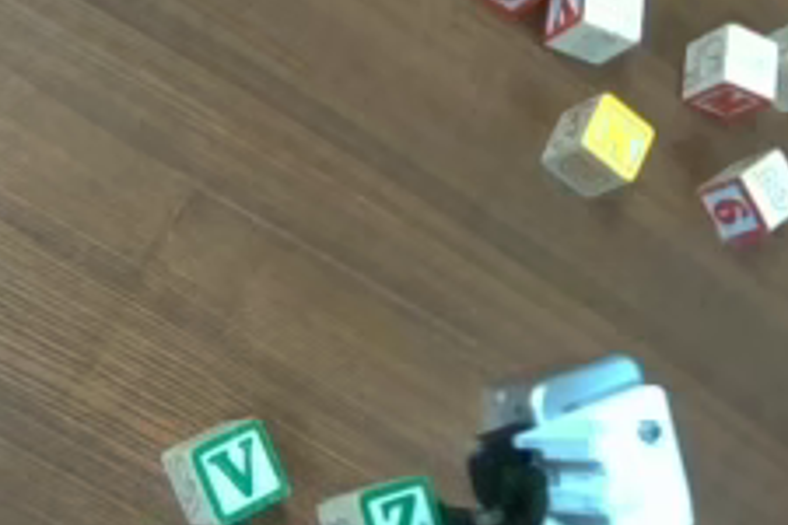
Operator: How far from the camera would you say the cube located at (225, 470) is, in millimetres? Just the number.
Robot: 392
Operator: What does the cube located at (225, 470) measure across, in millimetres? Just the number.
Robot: 36
